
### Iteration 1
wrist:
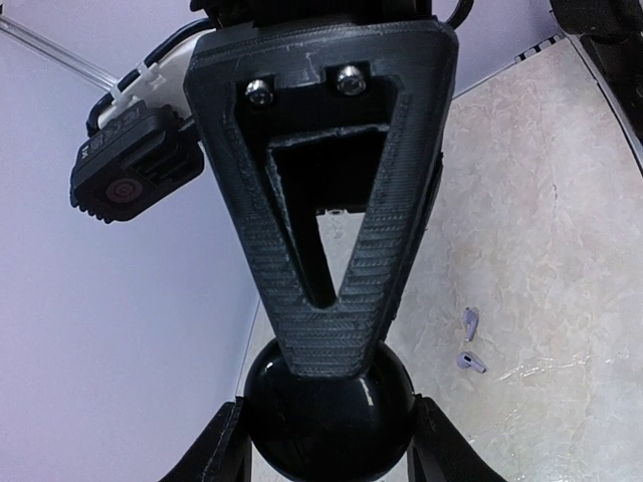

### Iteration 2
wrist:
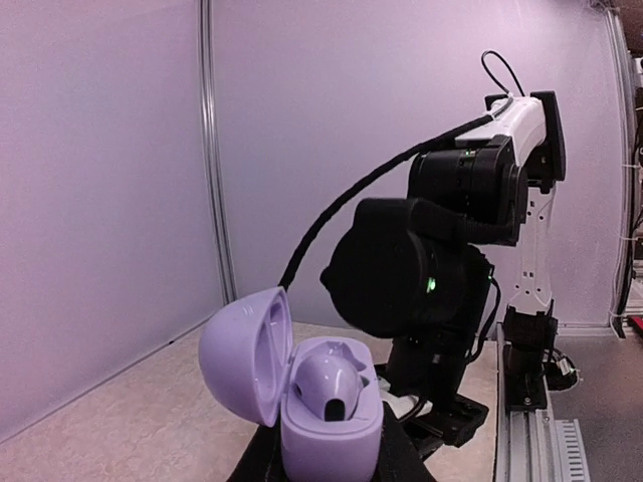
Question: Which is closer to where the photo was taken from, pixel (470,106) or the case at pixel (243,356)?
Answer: The case at pixel (243,356) is nearer.

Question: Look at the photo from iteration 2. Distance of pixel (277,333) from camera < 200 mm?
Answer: yes

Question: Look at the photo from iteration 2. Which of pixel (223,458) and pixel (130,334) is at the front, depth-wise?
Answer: I'd say pixel (223,458).

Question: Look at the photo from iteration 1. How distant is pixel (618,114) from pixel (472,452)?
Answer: 399 mm

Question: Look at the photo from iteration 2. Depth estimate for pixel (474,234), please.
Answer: Approximately 195 mm.

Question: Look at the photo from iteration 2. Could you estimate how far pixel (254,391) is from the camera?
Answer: Maybe 61 mm.

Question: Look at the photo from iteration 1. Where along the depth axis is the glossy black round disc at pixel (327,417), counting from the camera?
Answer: Around 80 mm.

